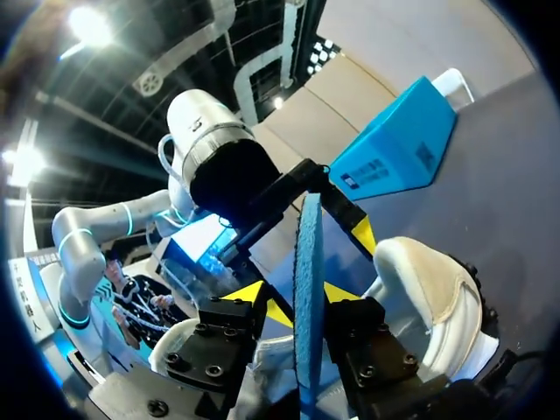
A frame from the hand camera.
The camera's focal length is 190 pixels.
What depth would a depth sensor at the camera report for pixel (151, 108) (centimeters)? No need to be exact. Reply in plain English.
I'd say 265 centimeters.
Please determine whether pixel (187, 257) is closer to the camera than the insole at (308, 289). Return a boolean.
false
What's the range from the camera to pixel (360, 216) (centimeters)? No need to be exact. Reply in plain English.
Close to 14 centimeters.
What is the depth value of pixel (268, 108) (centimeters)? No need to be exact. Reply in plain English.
The camera is 513 centimeters from pixel (268, 108).
